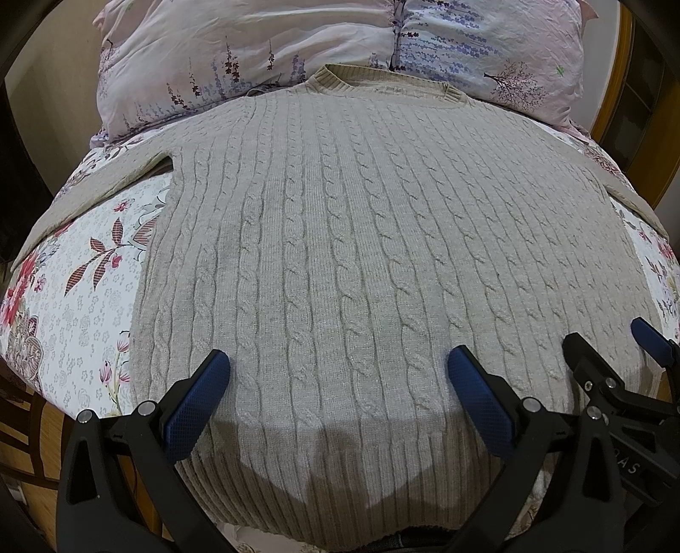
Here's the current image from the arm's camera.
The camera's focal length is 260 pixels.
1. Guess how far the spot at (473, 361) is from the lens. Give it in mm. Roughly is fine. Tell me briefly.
Around 91 millimetres.
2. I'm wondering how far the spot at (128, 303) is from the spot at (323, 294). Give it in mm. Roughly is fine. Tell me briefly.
About 129 millimetres.
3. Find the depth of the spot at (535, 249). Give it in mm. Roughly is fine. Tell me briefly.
Roughly 143 millimetres from the viewpoint.
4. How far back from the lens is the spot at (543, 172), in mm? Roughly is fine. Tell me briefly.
It's roughly 203 millimetres from the lens.
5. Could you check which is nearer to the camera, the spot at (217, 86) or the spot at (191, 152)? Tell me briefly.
The spot at (191, 152) is nearer.
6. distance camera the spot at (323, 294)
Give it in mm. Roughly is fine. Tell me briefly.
Close to 128 millimetres.
